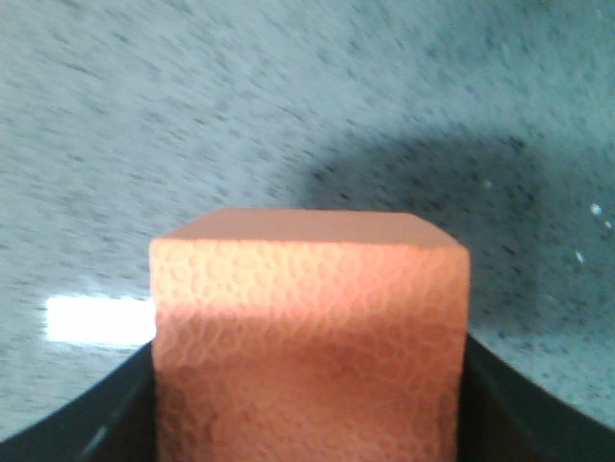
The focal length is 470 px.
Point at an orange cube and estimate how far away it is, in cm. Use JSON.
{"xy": [308, 344], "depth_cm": 8.6}
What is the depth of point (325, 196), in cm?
18.7
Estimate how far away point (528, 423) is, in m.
0.07
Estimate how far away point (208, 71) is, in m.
0.19
